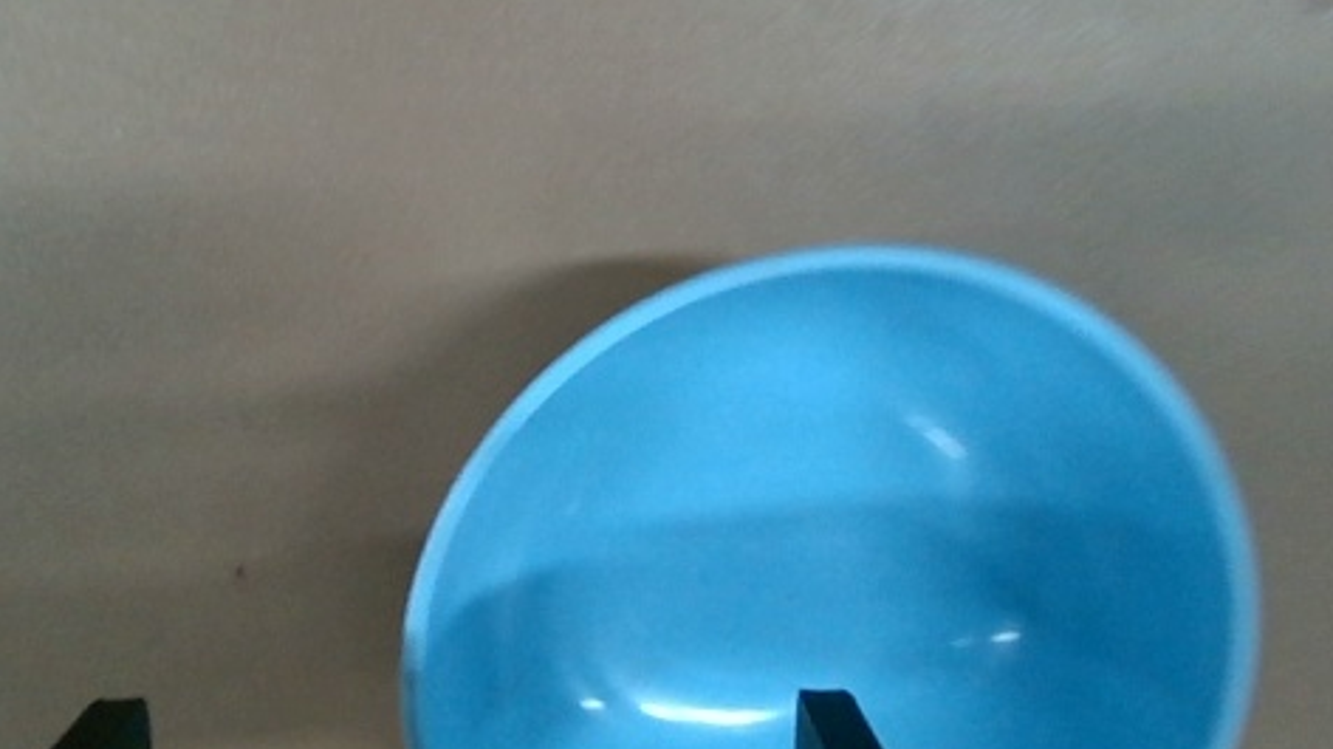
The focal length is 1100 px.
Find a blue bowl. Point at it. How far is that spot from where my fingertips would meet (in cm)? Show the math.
Where the fingertips would meet: at (479, 717), depth: about 16.4 cm
Blue bowl: at (893, 476), depth: about 21.4 cm
Ahead = object depth - fingertip depth = 21.4 - 16.4 = 5.0 cm
Right of the fingertips: about 7.8 cm
Down from the fingertips: about -2.8 cm
Straight-line distance = sqrt(ahead^2 + right^2 + down^2) = sqrt(5.0^2 + 7.8^2 + (-2.8)^2) = 9.7 cm
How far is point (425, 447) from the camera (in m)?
0.218
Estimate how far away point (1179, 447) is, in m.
0.172
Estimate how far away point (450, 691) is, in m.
0.178
